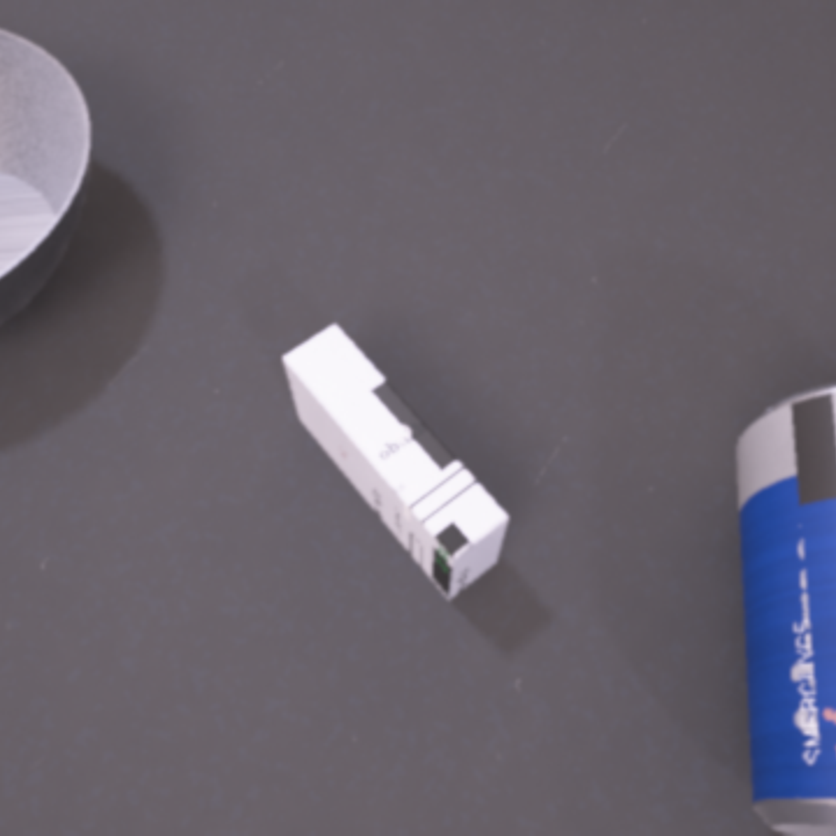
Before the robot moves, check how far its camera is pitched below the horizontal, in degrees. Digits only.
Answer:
63
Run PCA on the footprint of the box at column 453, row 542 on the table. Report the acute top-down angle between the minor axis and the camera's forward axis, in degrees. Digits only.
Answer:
52
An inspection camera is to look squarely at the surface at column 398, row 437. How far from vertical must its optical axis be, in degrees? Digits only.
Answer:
0
